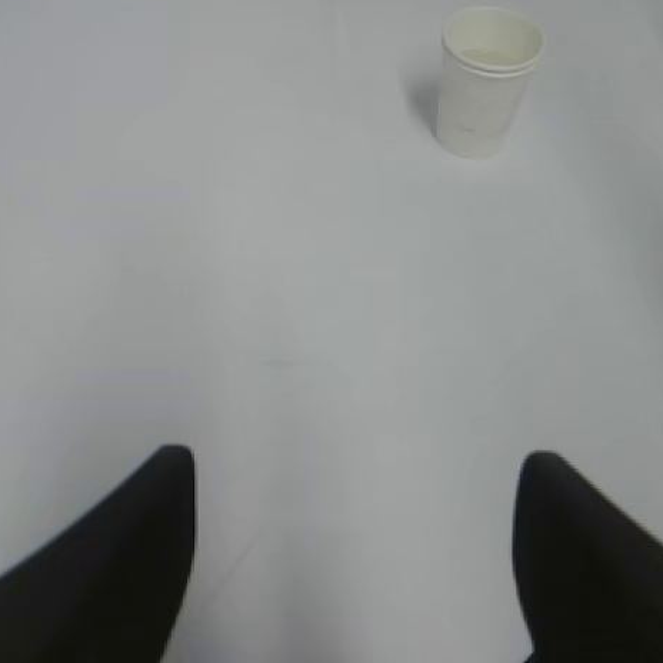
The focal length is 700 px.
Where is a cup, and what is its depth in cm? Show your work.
Position in the image: (490, 45)
Edge pixels: (442, 79), (525, 86)
Apparent size = √((525 - 442)² + (86 - 79)²) = 83 px
True size ≈ 5.6 cm
Distance from the camera = focal length × true size / apparent size = 700 × 5.6 / 83 = 47.2 cm
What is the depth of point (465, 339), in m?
0.431
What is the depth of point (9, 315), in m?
0.425
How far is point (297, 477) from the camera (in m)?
0.371
